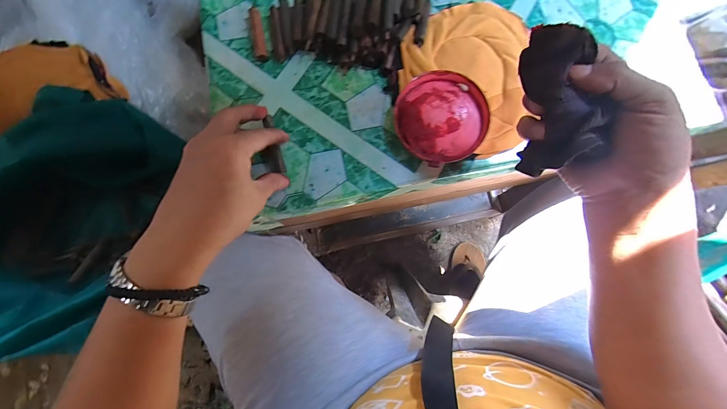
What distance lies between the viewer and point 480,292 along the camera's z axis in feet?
1.532

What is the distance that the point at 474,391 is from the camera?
311mm

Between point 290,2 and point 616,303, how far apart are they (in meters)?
0.433

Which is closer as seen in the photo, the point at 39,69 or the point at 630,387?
the point at 630,387

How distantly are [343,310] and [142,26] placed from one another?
538 mm

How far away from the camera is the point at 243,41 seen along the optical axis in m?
0.367

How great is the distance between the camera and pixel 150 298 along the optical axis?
0.217m

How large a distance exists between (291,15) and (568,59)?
286 millimetres

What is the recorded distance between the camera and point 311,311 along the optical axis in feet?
1.256

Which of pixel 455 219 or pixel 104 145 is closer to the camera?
pixel 104 145

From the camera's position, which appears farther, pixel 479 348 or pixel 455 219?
pixel 455 219

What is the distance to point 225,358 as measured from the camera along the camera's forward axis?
36.7 centimetres

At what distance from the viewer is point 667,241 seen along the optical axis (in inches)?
8.72

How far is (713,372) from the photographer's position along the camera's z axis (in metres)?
0.240

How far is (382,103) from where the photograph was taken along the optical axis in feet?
1.155

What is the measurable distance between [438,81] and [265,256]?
28.7 centimetres

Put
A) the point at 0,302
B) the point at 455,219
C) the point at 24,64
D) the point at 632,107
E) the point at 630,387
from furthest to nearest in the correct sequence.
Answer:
the point at 455,219, the point at 24,64, the point at 0,302, the point at 630,387, the point at 632,107

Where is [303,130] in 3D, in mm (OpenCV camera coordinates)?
(-64, -79, 344)

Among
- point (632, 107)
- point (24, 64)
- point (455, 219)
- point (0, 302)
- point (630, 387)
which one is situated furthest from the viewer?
point (455, 219)

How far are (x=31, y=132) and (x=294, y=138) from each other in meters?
0.344

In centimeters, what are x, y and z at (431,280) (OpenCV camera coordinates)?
(19.5, 21.8, 92.4)

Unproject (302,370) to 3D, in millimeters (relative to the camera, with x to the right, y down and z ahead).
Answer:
(-66, 180, 350)

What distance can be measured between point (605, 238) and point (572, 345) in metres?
0.183
